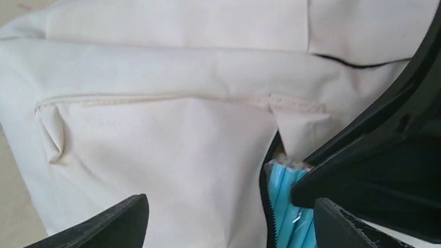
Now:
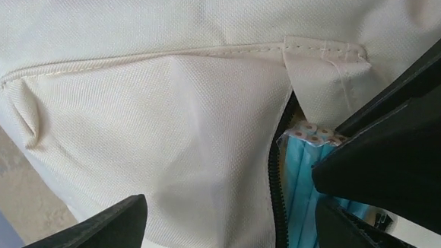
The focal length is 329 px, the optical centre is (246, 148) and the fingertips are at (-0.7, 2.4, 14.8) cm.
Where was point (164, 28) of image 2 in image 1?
[186, 78]
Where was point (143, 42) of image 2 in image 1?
[169, 86]
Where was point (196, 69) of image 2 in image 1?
[207, 109]
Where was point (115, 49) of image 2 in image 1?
[145, 89]
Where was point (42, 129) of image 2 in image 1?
[65, 148]
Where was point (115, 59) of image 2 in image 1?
[144, 96]
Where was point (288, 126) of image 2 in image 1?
[272, 157]
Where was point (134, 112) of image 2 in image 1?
[151, 138]
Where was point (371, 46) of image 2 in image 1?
[328, 105]
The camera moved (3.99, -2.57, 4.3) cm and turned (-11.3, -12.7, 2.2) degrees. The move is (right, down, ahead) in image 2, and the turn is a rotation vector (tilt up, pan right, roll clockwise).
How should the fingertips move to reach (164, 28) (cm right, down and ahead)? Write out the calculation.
In image 1: (186, 78)
Lens distortion: small
Corrected for the turn = (186, 78) rotated by (11.3, 12.7, -2.2) degrees = (254, 9)
Shift in x = 254 - 164 = 90 px
Pixels from centre = 254 - 246 = 8 px
Depth = (focal length · move right - pixels from centre · move ahead) / shift = (329 · 3.99 - 8 · 4.3) / 90 = (1312.71 - 34.4) / 90 = 1278.31 / 90 = 14.2 cm
Right of the camera = (x - centre x) · depth / focal length = (164 - 246) · 14.2 / 329 = -3.5 cm
Down from the camera = (y - centre y) · depth / focal length = (28 - 148) · 14.2 / 329 = -5.2 cm
Offset = (right, down, depth) - fingertips = (-3.5, -5.2, 14.2) - (-0.7, 2.4, 14.8) = (-2.8, -7.6, -0.6) cm
Between the fingers? no
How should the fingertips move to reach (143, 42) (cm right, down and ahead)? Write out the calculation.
In image 1: (169, 86)
Lens distortion: small
Corrected for the turn = (169, 86) rotated by (11.3, 12.7, -2.2) degrees = (238, 20)
Shift in x = 238 - 143 = 95 px
Pixels from centre = 238 - 246 = -8 px
Depth = (focal length · move right - pixels from centre · move ahead) / shift = (329 · 3.99 - (-8) · 4.3) / 95 = (1312.71 - (-34.4)) / 95 = 1347.11 / 95 = 14.2 cm
Right of the camera = (x - centre x) · depth / focal length = (143 - 246) · 14.2 / 329 = -4.4 cm
Down from the camera = (y - centre y) · depth / focal length = (42 - 148) · 14.2 / 329 = -4.6 cm
Offset = (right, down, depth) - fingertips = (-4.4, -4.6, 14.2) - (-0.7, 2.4, 14.8) = (-3.7, -7.0, -0.6) cm
Between the fingers? no
